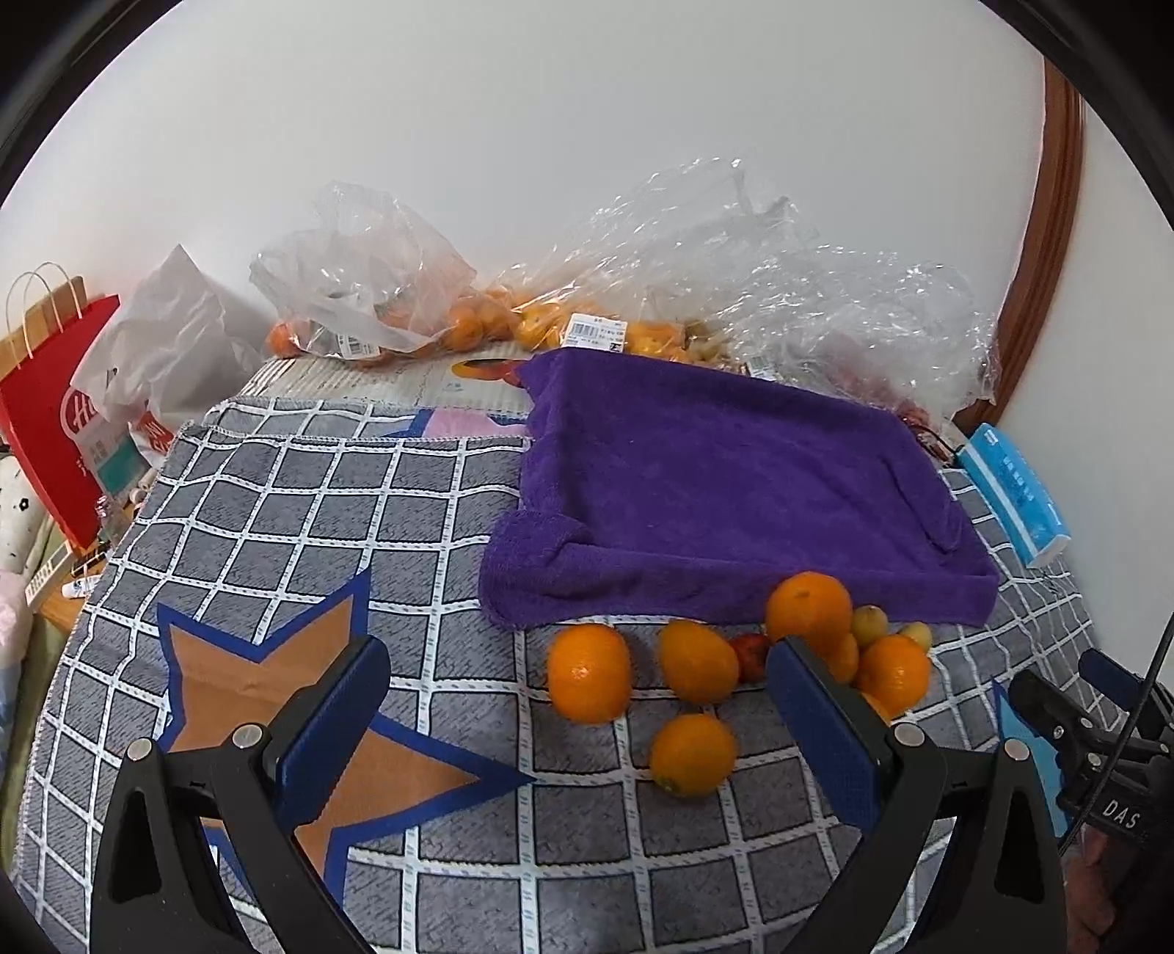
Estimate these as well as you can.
The large orange at (588,664) width? A rough figure will do.
31 millimeters.
In this picture, how far from the camera is the grey checked cloth at (271,501)? A rough figure will do.
228 millimeters.
Work out how far the purple towel at (679,488) is from the camera's viewpoint. A rough figure will do.
280 millimeters.
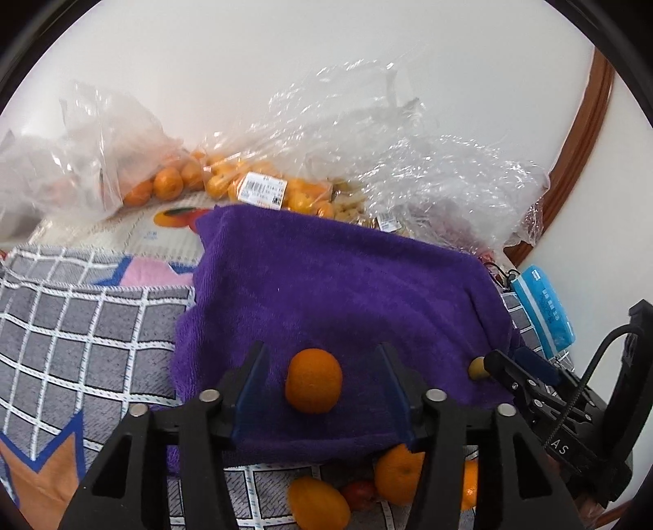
In this picture, how far from the camera is the red fruit at (361,495)? A rough figure will do.
105 millimeters.
Work out how far the purple towel at (293,282) is from the camera's viewpoint. A rough figure will do.
219 millimeters.
